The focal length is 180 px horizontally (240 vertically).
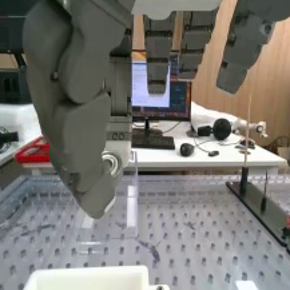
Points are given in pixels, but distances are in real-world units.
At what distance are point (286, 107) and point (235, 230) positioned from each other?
131.21 inches

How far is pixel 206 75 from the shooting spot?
100.31 inches

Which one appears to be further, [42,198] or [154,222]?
[42,198]

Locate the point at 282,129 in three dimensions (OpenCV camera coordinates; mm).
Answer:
(2229, -196, 2905)

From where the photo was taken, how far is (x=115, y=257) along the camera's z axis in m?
0.271

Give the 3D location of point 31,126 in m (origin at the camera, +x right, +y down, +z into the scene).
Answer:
(-0.643, -0.080, 1.038)

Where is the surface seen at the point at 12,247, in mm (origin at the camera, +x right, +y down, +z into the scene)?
(-201, 118, 280)

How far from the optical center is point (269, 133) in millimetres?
2881

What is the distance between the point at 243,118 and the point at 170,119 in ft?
7.004

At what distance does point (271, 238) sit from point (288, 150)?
261.6 centimetres

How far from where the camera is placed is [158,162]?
0.792 m

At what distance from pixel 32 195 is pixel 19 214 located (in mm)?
61

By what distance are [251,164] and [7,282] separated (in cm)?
89.6

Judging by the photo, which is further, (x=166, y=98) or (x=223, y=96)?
(x=223, y=96)

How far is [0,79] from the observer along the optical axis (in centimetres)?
98.9

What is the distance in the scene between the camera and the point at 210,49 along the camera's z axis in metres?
2.507

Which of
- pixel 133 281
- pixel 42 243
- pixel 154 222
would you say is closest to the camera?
pixel 133 281

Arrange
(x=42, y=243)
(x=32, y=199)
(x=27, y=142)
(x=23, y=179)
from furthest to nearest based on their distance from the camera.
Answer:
1. (x=27, y=142)
2. (x=23, y=179)
3. (x=32, y=199)
4. (x=42, y=243)

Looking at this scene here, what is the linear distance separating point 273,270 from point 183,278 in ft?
0.431

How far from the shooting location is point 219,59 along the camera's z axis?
2.548m

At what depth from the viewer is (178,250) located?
0.929 feet

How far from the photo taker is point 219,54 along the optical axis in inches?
99.90

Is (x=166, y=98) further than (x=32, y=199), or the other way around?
(x=166, y=98)
